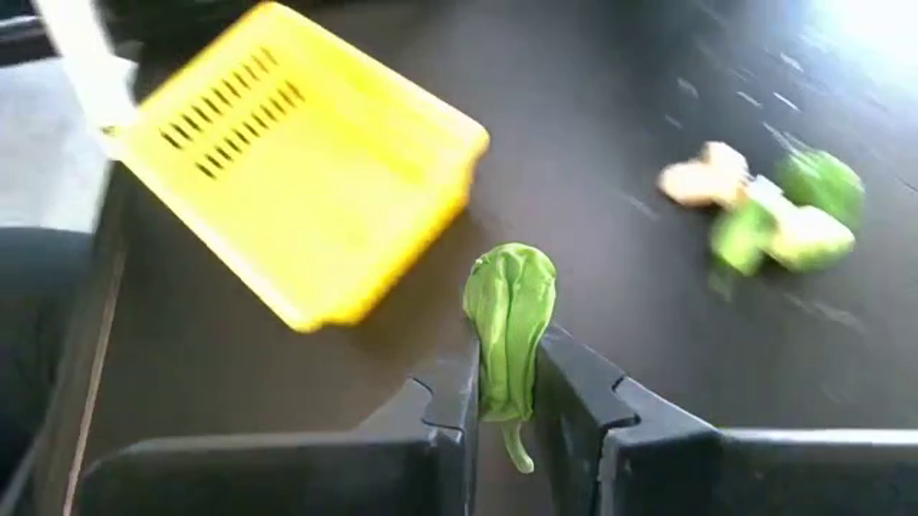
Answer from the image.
Q1. Is a finger opening of 200 mm too small for the yellow basket located at (x=293, y=181)? Format: JSON
A1. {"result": false}

Q2. Depth from the camera, the yellow basket located at (x=293, y=181) as reference: is the small green leaf closer or farther? Format: JSON
A2. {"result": "closer"}

Q3. The yellow basket located at (x=293, y=181) is the destination. Which way should the small green leaf be pushed: left or right? Format: JSON
A3. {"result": "left"}

